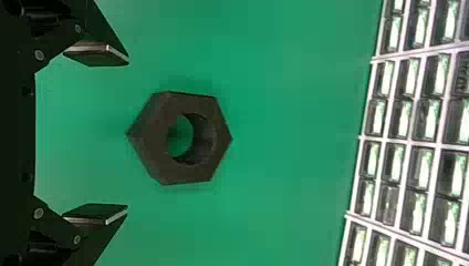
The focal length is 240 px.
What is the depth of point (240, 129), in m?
0.321
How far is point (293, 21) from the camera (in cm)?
36.2
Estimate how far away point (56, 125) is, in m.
0.208
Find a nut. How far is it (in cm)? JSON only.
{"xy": [152, 137], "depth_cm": 20.5}
